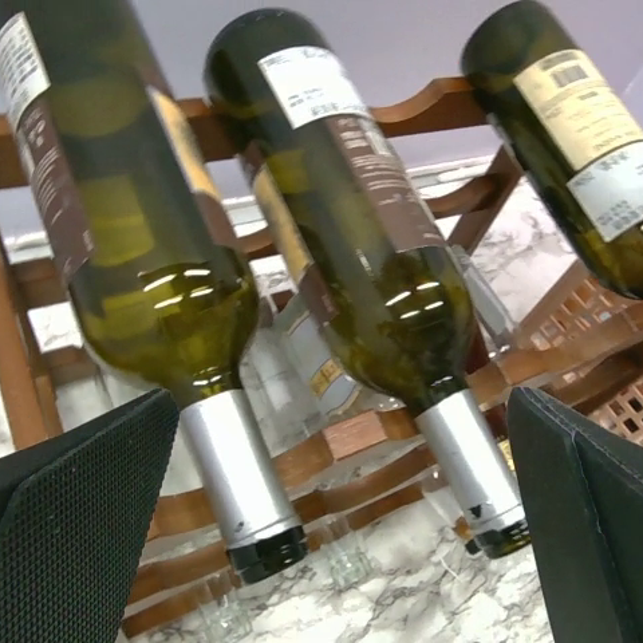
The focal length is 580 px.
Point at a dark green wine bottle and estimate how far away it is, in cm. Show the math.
Location: (361, 244)
Endpoints: (314, 318), (445, 247)
Size in the image = sqrt((445 - 314)^2 + (318 - 247)^2) = 149 px
Physical size ≈ 6.7 cm
Distance from the camera = focal length * physical size / size in the image = 580 * 6.7 / 149 = 26.1 cm
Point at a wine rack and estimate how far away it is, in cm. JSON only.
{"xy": [10, 288], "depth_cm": 25.1}
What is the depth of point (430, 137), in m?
0.738
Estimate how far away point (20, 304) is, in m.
0.256
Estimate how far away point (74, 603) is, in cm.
9.7
